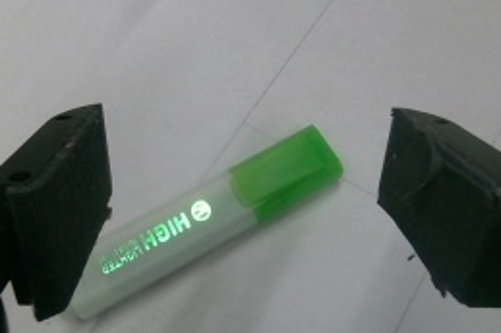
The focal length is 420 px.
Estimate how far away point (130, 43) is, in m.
0.21
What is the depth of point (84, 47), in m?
0.21
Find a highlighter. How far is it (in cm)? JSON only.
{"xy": [215, 223], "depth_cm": 15.9}
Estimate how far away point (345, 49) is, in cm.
19.6
